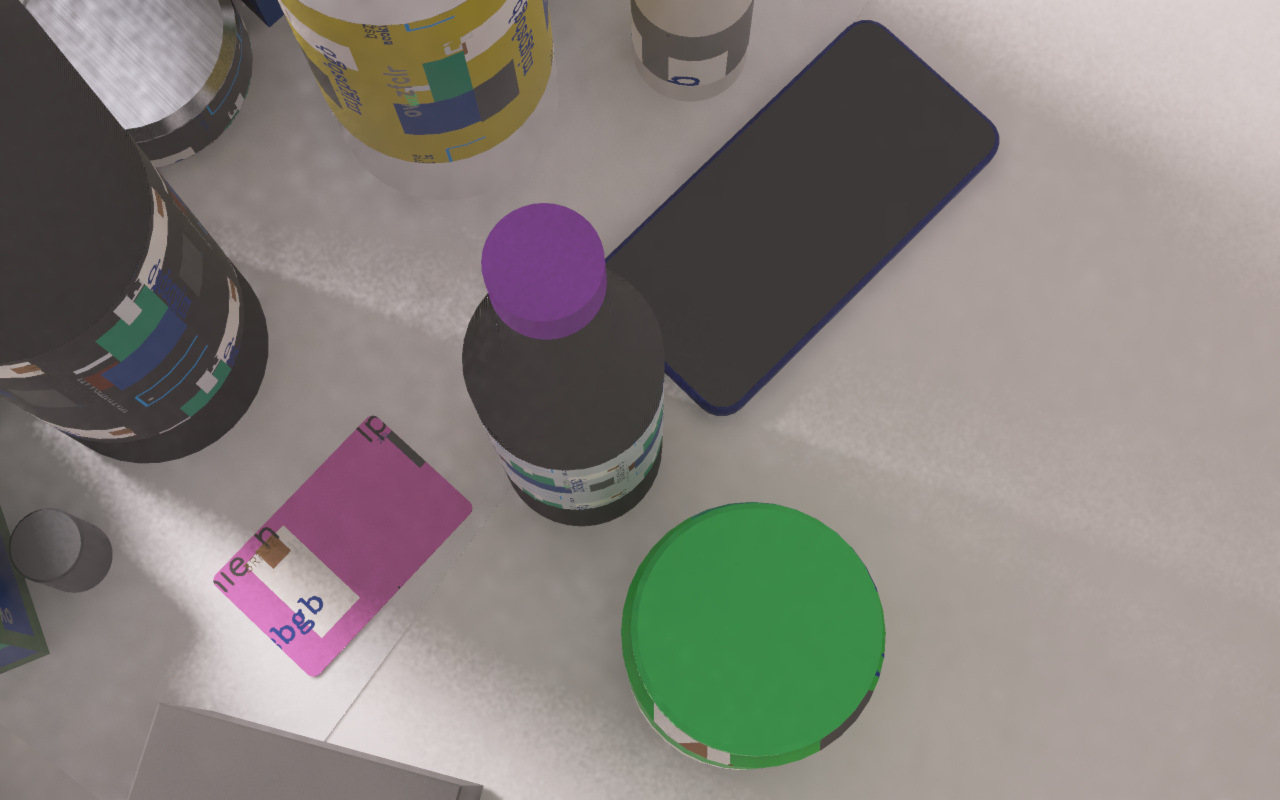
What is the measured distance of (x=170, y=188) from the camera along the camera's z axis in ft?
1.75

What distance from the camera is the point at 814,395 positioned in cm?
63.7

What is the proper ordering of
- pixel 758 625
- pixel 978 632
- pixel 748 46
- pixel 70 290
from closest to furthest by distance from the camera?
1. pixel 70 290
2. pixel 758 625
3. pixel 978 632
4. pixel 748 46

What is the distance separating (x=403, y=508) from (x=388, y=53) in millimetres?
181

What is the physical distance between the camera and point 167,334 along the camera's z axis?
1.742ft

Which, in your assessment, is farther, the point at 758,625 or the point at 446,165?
the point at 446,165

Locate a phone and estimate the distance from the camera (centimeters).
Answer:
[801,212], 64.4 centimeters

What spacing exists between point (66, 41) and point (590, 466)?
0.28 meters

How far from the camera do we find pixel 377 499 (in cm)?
62.8

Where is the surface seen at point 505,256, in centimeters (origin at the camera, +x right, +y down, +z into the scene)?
(-3.3, -3.5, 40.8)

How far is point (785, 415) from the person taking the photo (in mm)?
636

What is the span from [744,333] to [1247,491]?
19.6 cm

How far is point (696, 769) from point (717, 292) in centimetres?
17.7

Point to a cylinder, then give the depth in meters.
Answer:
(60, 550), 0.592 meters

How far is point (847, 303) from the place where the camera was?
0.64m

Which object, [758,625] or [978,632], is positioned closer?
[758,625]

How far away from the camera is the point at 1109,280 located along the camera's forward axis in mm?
646

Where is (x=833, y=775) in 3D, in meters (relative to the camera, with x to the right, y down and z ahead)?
(0.070, 0.135, 0.606)

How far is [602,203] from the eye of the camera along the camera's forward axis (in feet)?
2.15
